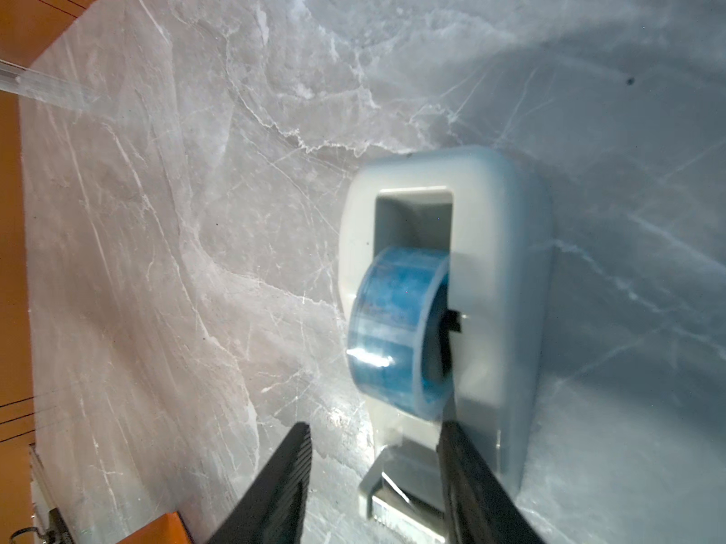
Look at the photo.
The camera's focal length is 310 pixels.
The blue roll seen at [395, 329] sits 7.5 cm from the camera.
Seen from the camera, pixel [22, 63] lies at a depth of 57.5 cm.
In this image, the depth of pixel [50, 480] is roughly 61.4 cm.
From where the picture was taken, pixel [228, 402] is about 23.3 cm away.
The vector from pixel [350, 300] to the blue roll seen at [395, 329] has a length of 2.5 cm.
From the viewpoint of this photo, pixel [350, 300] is 9.7 cm away.
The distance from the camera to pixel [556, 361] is 10.5 cm.
